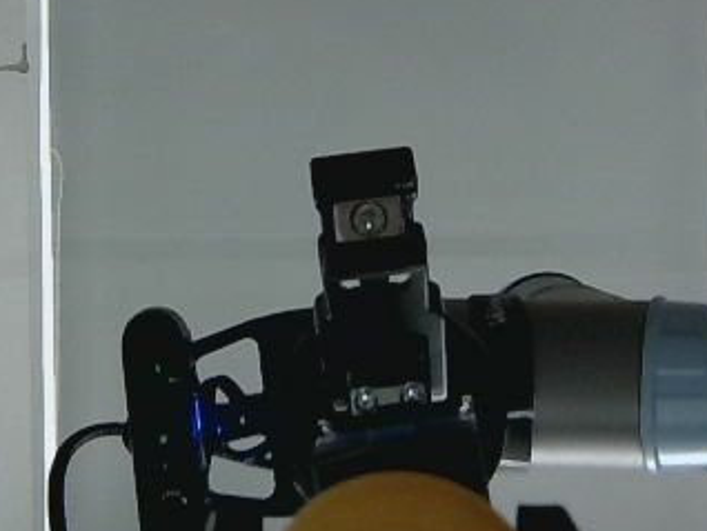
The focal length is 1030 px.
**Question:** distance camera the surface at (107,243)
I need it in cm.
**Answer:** It's about 256.4 cm away.

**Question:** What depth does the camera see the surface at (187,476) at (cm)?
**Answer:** About 35.3 cm from the camera.

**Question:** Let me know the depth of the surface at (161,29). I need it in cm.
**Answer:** It's roughly 250.4 cm from the lens.

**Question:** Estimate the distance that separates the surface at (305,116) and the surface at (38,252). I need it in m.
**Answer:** Best guess: 0.743 m.

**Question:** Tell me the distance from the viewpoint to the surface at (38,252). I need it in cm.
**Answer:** About 254.7 cm.

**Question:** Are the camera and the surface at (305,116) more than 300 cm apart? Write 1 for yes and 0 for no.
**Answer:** 0

